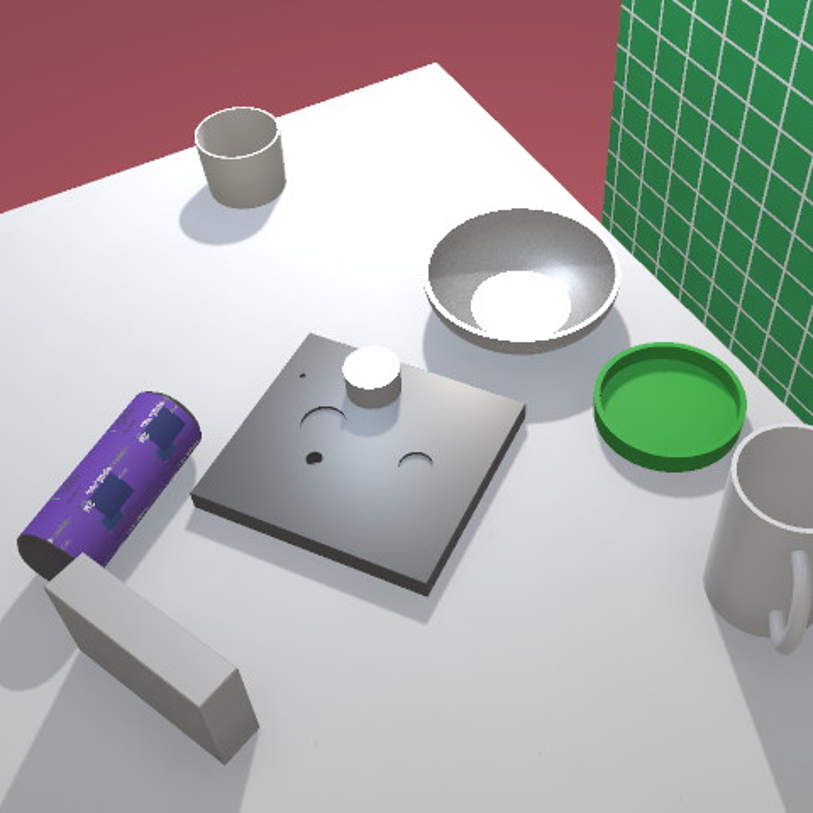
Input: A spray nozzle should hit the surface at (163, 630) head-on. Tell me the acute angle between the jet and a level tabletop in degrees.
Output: 90 degrees
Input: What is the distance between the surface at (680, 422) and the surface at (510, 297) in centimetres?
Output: 17.4 centimetres
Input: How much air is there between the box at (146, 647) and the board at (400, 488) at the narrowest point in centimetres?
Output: 9.1 centimetres
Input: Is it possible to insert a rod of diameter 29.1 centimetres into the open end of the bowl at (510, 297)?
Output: no
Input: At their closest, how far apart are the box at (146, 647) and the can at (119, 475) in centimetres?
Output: 1.7 centimetres
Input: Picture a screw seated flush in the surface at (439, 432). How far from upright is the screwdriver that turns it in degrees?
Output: 0 degrees
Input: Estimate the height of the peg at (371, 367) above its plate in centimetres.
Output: 2.2 centimetres
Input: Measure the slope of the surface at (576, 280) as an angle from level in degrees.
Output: 29 degrees
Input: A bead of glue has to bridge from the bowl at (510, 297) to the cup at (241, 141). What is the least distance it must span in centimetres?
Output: 16.9 centimetres
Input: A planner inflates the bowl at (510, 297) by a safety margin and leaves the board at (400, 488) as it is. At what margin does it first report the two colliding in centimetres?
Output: 3.1 centimetres
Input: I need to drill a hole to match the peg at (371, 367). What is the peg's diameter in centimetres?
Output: 4.0 centimetres
